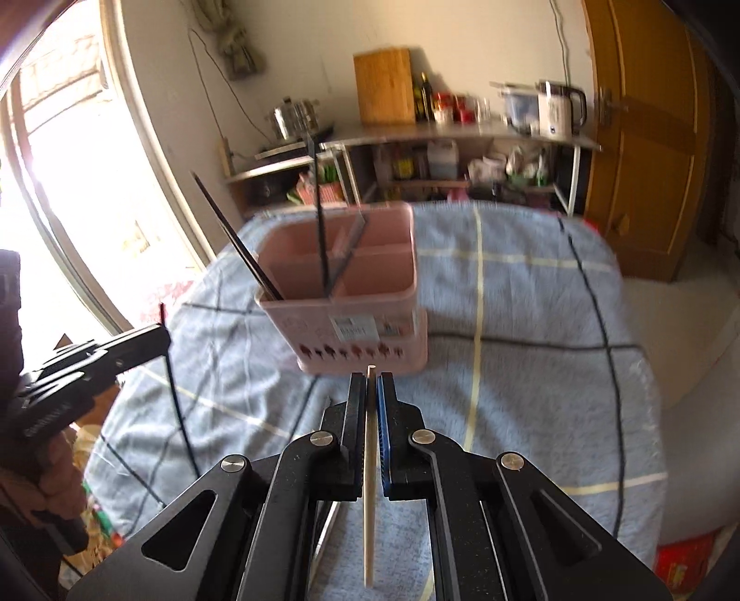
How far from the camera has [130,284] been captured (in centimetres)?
247.6

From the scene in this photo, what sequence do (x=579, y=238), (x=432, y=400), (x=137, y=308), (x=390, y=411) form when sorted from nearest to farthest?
1. (x=390, y=411)
2. (x=432, y=400)
3. (x=579, y=238)
4. (x=137, y=308)

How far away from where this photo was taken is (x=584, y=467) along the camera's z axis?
6.62 inches

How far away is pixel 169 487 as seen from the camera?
228 mm

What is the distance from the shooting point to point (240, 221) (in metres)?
1.530

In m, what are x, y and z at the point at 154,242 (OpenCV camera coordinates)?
(-2.930, -0.941, 3.019)

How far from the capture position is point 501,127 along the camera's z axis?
95.7 cm

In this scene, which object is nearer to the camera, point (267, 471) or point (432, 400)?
point (267, 471)

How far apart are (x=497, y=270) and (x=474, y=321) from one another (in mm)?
101

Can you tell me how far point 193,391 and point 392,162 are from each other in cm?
143.9

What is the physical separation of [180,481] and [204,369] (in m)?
0.164

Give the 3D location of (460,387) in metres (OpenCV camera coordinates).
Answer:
(0.091, 0.075, 0.262)

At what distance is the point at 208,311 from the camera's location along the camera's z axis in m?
0.443

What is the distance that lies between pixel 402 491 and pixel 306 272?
0.228 m

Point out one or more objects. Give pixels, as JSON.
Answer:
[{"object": "pink utensil basket", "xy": [370, 296]}, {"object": "light wooden chopstick", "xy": [369, 486]}]

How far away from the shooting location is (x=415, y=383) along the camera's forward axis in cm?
27.7

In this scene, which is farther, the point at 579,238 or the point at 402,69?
the point at 402,69

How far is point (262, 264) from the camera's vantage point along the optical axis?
26.2 centimetres
